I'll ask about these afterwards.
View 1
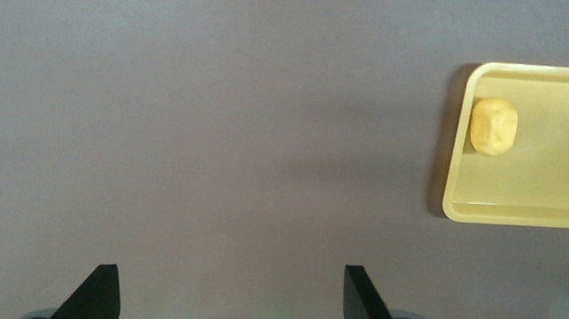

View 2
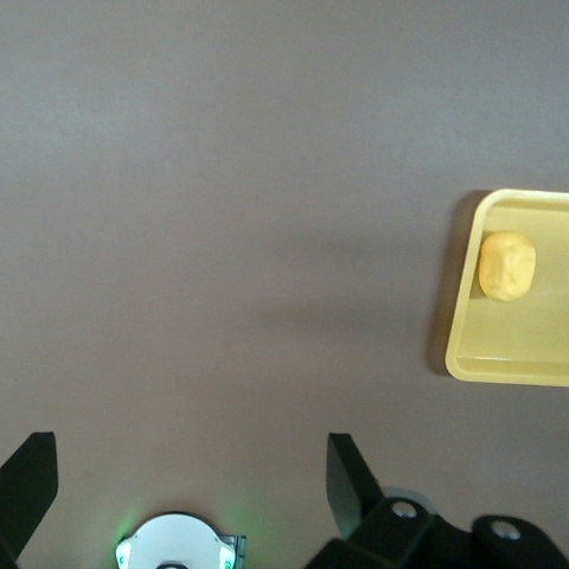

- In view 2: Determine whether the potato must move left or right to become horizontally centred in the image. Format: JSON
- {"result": "left"}
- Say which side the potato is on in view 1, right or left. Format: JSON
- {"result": "right"}
